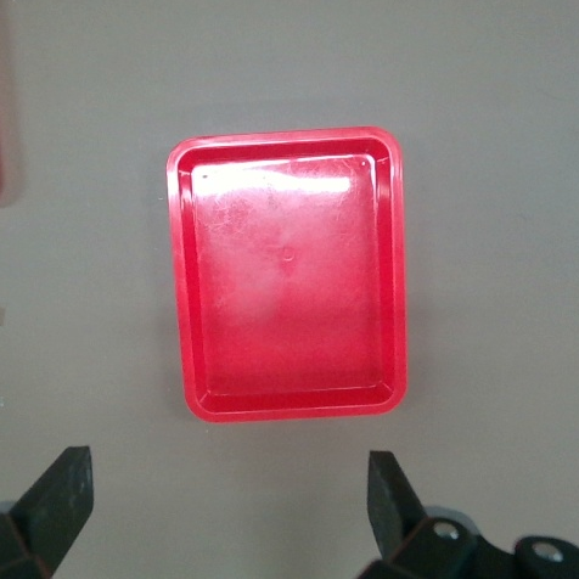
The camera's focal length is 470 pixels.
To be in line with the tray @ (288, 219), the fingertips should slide 4.2 centimetres to the right.
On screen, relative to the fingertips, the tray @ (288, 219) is higher.
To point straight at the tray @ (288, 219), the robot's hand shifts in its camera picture up.
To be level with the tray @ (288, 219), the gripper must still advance 40.7 centimetres.
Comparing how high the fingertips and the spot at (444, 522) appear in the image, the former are higher.
